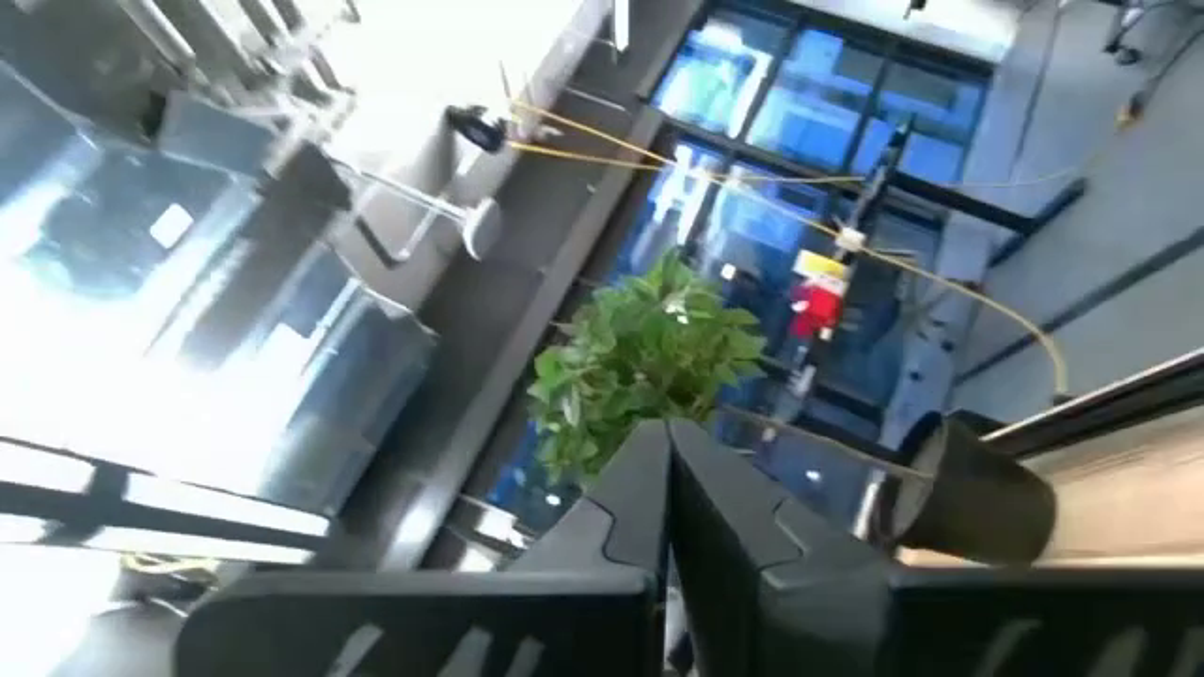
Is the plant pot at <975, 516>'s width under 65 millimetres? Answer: no
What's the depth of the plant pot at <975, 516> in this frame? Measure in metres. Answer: 0.471 metres
